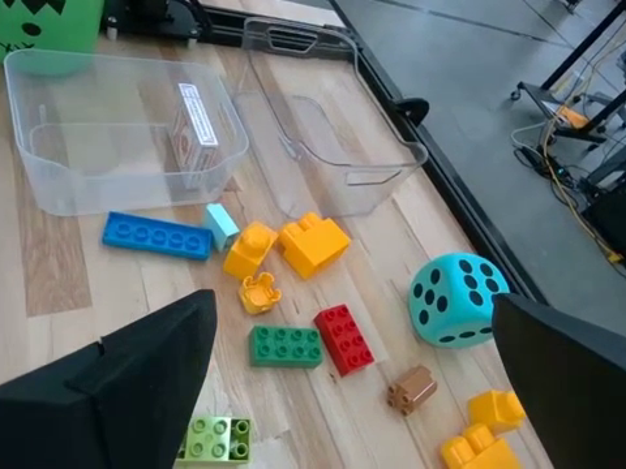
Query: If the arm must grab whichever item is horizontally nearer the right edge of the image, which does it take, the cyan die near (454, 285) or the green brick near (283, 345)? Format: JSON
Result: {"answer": "the cyan die"}
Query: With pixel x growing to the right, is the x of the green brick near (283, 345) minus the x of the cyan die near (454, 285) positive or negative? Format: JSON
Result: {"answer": "negative"}
